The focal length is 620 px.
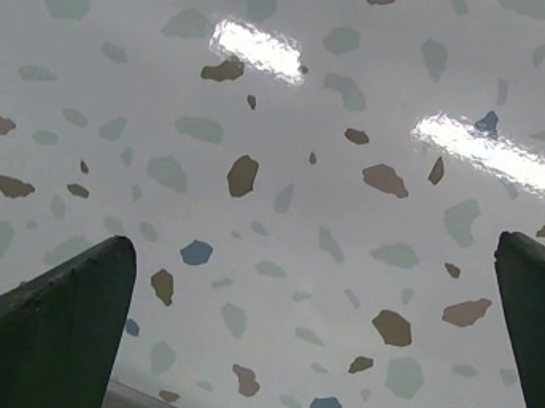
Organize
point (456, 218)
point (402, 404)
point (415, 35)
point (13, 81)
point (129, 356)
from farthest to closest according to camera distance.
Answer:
point (129, 356) > point (402, 404) > point (13, 81) > point (456, 218) > point (415, 35)

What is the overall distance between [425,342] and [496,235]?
63 mm

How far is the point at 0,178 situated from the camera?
30.1cm

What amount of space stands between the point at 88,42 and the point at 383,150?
0.429 feet

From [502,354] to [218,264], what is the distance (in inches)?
5.37

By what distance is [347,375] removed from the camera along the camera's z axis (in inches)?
11.95

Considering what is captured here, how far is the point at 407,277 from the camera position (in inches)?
10.79

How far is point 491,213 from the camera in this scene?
0.25 m

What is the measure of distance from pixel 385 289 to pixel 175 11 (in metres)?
0.15

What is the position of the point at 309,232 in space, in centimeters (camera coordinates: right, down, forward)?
(1.7, 1.2, 27.6)

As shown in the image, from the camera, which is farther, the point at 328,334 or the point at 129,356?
the point at 129,356

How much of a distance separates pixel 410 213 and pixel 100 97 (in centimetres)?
14.1

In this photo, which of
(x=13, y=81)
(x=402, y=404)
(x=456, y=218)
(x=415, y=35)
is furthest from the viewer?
(x=402, y=404)

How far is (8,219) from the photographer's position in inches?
12.19

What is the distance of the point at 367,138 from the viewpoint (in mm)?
252

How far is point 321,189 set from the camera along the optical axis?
0.873ft

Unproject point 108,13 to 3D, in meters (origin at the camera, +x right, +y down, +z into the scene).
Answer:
(-0.066, -0.078, 0.255)

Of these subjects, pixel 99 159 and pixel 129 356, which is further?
pixel 129 356

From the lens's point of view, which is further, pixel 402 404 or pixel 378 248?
pixel 402 404

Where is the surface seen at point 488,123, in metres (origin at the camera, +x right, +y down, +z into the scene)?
(0.086, -0.032, 0.237)

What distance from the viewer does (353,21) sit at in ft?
0.76

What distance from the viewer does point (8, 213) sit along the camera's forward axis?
0.31 meters

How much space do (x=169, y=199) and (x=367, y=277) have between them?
0.312 feet
